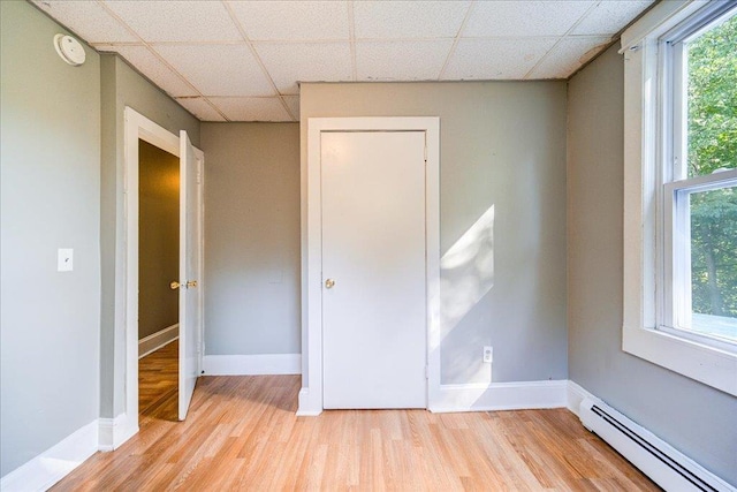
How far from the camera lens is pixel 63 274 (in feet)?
5.63

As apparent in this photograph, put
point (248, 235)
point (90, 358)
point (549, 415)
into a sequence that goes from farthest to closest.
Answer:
point (248, 235), point (549, 415), point (90, 358)

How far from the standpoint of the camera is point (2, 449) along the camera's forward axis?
1434mm

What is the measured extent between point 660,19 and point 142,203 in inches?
178

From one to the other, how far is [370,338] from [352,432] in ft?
1.94

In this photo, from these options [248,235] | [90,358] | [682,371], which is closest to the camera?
[682,371]

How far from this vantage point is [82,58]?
1.77 meters

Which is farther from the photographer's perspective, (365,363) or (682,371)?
(365,363)

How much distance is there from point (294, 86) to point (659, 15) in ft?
6.80

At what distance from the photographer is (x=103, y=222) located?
195 centimetres

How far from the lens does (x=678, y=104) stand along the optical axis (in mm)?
1621

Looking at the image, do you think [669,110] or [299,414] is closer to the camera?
[669,110]

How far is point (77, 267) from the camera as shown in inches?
70.7

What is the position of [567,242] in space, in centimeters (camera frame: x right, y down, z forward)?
(142, -2, 236)

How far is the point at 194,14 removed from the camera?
63.5 inches

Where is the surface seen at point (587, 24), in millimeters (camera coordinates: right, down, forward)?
(1161, -1170, 1741)

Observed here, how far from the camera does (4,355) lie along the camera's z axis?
144cm

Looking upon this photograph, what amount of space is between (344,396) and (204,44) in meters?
2.36

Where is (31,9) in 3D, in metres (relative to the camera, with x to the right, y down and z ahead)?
(-1.58, -1.11, 1.54)

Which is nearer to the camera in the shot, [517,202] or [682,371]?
[682,371]

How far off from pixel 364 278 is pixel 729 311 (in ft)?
5.98

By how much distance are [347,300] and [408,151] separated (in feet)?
3.71

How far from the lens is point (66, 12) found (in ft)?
5.22
